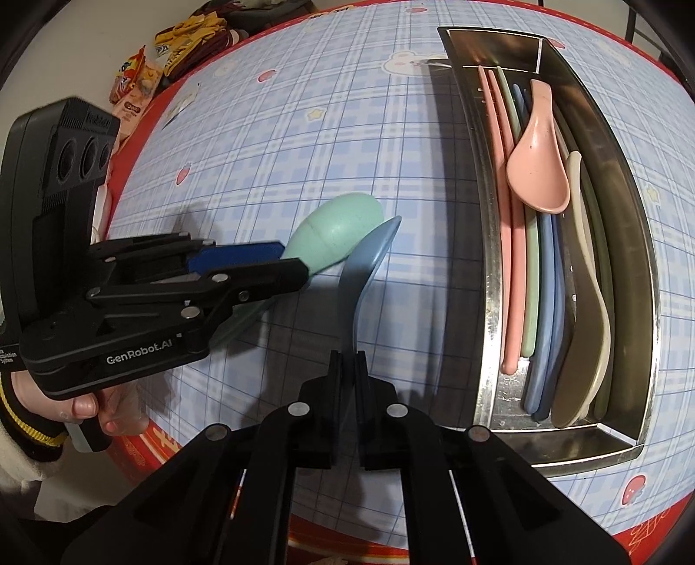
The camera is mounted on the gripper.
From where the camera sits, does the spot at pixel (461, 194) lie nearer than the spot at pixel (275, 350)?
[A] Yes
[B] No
[A] Yes

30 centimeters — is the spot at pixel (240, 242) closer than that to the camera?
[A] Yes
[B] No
[A] Yes

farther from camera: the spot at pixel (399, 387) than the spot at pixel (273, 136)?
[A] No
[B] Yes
[A] No

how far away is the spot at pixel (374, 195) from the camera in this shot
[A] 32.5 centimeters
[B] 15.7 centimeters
[B] 15.7 centimeters

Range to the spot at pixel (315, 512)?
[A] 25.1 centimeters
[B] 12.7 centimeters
[B] 12.7 centimeters

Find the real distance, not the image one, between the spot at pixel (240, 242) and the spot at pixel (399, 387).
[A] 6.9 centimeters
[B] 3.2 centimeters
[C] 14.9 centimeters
[C] 14.9 centimeters

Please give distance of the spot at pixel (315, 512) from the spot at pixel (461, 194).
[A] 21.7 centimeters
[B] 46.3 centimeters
[A] 21.7 centimeters

